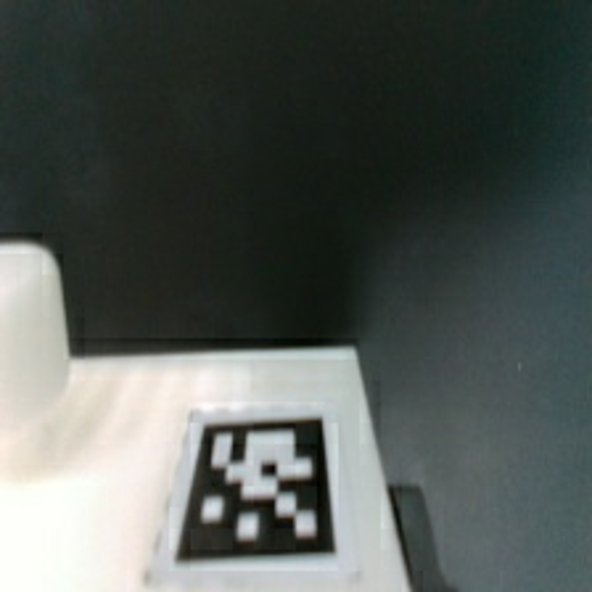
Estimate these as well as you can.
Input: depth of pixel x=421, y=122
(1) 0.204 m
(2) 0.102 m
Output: (2)
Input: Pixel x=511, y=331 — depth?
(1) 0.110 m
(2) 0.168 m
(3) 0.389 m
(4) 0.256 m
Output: (1)
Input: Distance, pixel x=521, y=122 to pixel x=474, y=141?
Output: 0.012 m
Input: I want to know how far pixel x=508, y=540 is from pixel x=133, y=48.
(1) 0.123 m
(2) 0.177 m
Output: (1)
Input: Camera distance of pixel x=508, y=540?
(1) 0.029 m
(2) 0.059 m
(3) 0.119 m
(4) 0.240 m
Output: (3)
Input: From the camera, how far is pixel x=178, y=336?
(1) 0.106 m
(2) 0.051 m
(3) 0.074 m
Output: (1)
